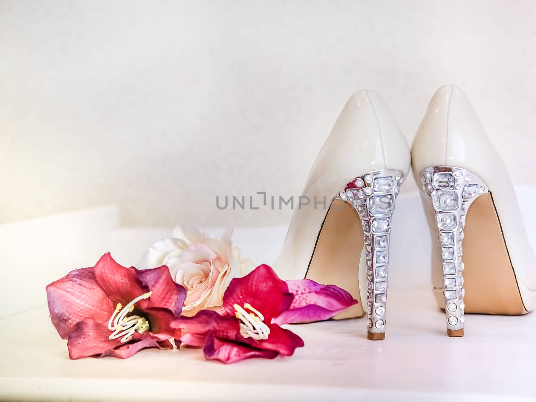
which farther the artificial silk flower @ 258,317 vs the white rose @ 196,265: white rose
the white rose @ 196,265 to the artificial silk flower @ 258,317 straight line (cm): 10.7
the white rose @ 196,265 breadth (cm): 8.2
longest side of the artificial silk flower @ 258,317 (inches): 4.9
